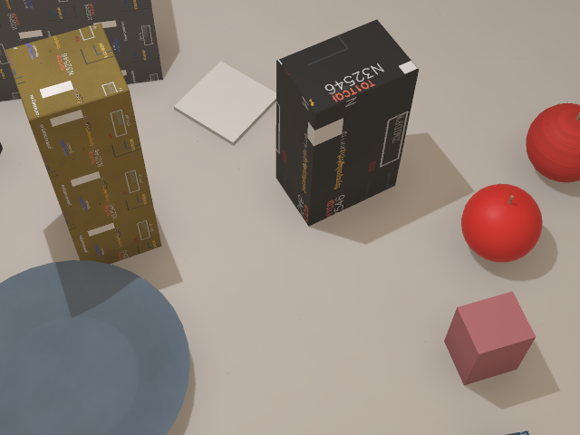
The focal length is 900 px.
[request] Please report the distance between the lens and pixel (198, 120).
[reply] around 0.876m
[request] Which has more distance from the camera: the block at (488, 337) or the tile at (227, 102)?
[reply] the tile
[request] How far is the box at (342, 120) from where the picture was taken?
[reply] around 0.707m
